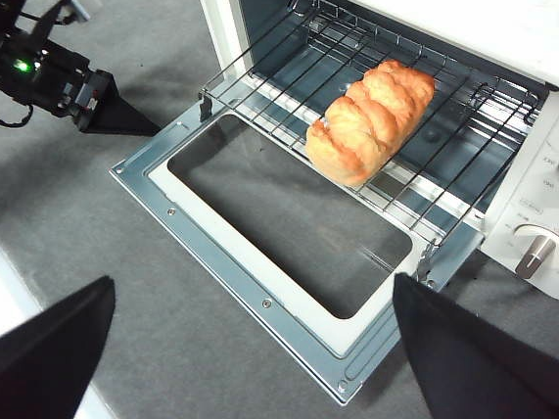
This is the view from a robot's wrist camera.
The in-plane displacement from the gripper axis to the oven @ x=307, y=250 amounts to 0.049 m right and 0.128 m down.
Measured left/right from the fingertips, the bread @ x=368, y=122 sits 0.081 m right.
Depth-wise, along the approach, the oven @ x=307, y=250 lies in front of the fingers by 0.244 m.
